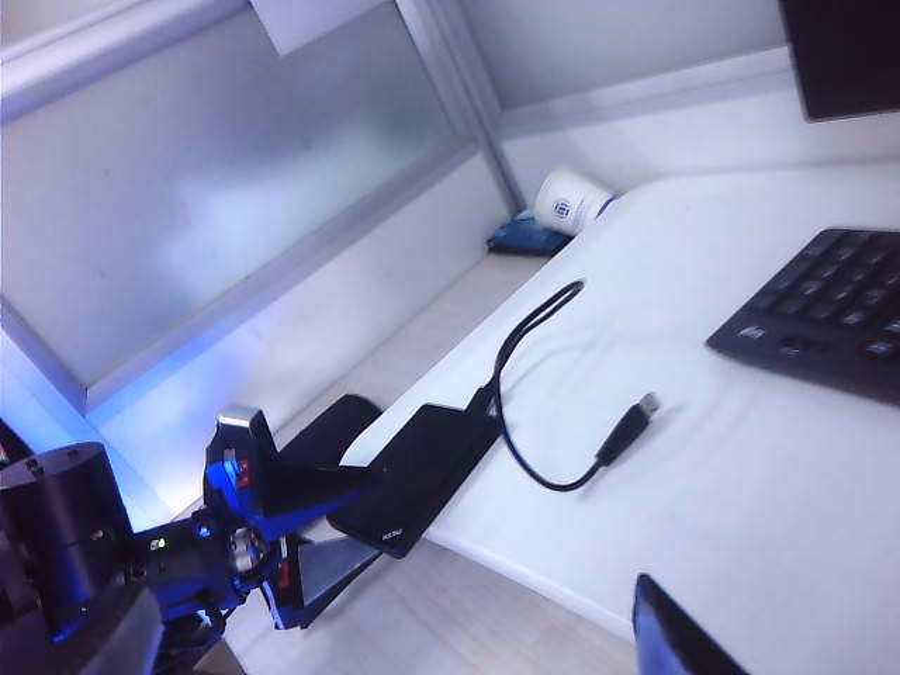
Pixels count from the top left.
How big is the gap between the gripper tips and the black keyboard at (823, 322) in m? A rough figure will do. That's about 0.36 meters.
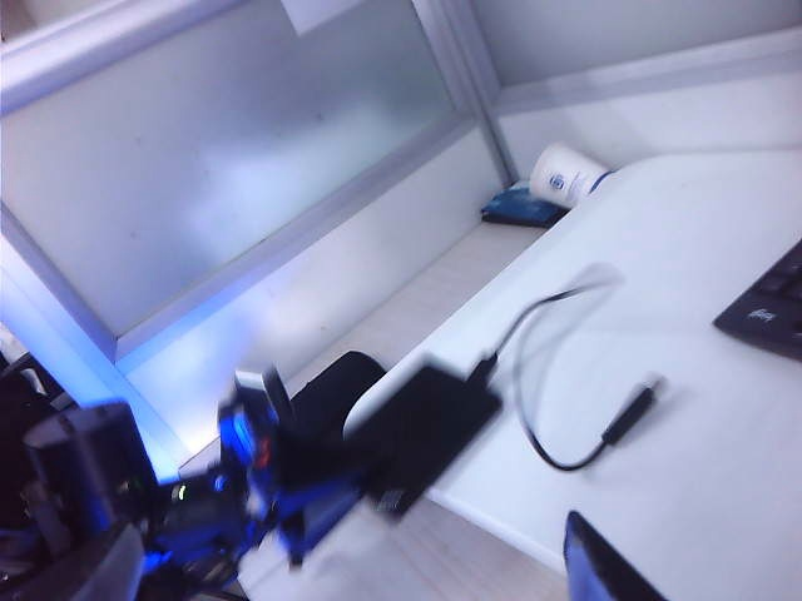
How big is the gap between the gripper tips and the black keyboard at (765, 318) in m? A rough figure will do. That's about 0.35 meters.
